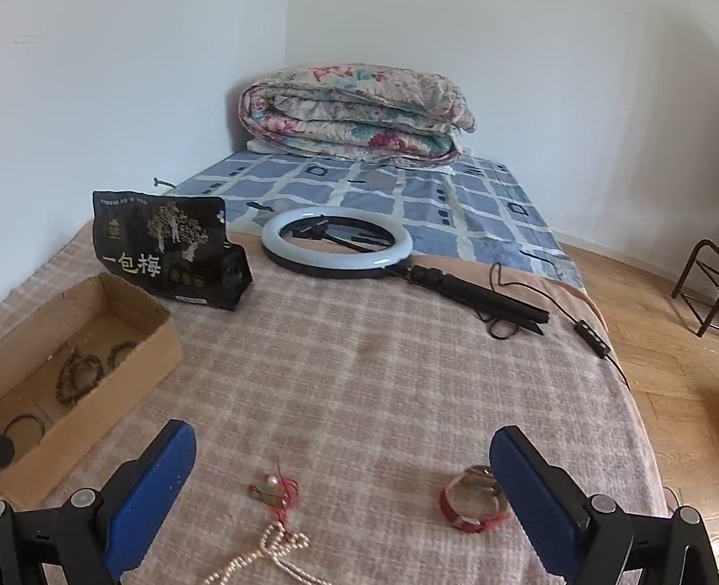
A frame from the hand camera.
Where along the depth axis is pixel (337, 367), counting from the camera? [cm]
37.9 cm.
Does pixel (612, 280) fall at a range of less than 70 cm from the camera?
No.
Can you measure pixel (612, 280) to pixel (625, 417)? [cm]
136.3 cm.
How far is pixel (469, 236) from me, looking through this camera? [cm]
73.6 cm.
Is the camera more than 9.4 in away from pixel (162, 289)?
Yes.
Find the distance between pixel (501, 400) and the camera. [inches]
14.1 in.
